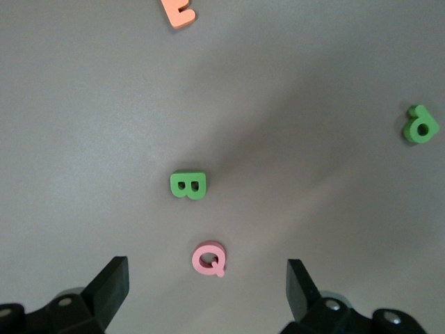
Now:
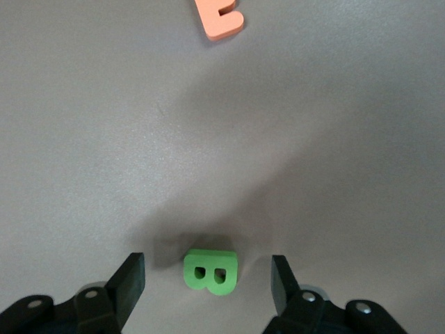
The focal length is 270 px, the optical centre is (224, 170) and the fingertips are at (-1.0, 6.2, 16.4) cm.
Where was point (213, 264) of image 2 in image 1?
[189, 178]
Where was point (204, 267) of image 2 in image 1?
[184, 181]
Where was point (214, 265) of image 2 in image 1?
[190, 179]
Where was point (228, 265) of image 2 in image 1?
[199, 178]
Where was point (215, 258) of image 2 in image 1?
[191, 174]
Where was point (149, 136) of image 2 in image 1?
[139, 96]
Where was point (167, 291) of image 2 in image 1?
[160, 201]
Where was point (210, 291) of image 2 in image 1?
[189, 197]
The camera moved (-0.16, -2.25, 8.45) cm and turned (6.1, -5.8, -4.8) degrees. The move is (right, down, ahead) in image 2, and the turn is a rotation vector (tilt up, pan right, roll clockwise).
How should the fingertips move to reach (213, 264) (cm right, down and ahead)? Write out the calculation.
Match in image 1: (189, 178)
Lens distortion: small
Without the rotation = (189, 178) rotated by (-6.1, 5.8, 4.8) degrees = (215, 205)
Parallax in y = 205 − 264 = -59 px
Pixels from centre = 205 − 170 = 35 px
Depth = (focal length × move down − pixels from centre × move ahead) ÷ parallax = (270 × (-2.25) − 35 × 8.45) ÷ (-59) = (-607.5 − 295.75) ÷ (-59) = -903.25 ÷ (-59) = 15.3 cm
Right of the camera = (x − centre x) × depth ÷ focal length = (213 − 224) × 15.3 ÷ 270 = -0.6 cm
Down from the camera = (y − centre y) × depth ÷ focal length = (264 − 170) × 15.3 ÷ 270 = 5.3 cm
From the fingertips = (right, down, depth) − fingertips = (-0.6, 5.3, 15.3) − (-1.0, 6.2, 16.4) = (0.4, -0.9, -1.1) cm
Between the fingers? yes
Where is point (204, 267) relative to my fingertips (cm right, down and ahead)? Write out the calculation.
Match in image 1: (184, 181)
Lens distortion: small
Without the rotation = (184, 181) rotated by (-6.1, 5.8, 4.8) degrees = (209, 208)
Parallax in y = 208 − 267 = -59 px
Pixels from centre = 208 − 170 = 38 px
Depth = (focal length × move down − pixels from centre × move ahead) ÷ parallax = (270 × (-2.25) − 38 × 8.45) ÷ (-59) = (-607.5 − 321.1) ÷ (-59) = -928.6 ÷ (-59) = 15.7 cm
Right of the camera = (x − centre x) × depth ÷ focal length = (204 − 224) × 15.7 ÷ 270 = -1.2 cm
Down from the camera = (y − centre y) × depth ÷ focal length = (267 − 170) × 15.7 ÷ 270 = 5.6 cm
From the fingertips = (right, down, depth) − fingertips = (-1.2, 5.6, 15.7) − (-1.0, 6.2, 16.4) = (-0.2, -0.6, -0.7) cm
Between the fingers? yes
